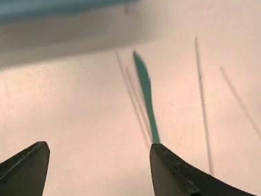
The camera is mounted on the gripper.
**Depth of the teal blade seen at <145, 90> from the viewer?**
approximately 33.2 cm

**Estimate the real-world distance between the teal tray seen at <30, 8> and the teal blade seen at <145, 90>.**
approximately 16.3 cm

**Estimate depth: the teal tray seen at <30, 8>.**
approximately 22.5 cm

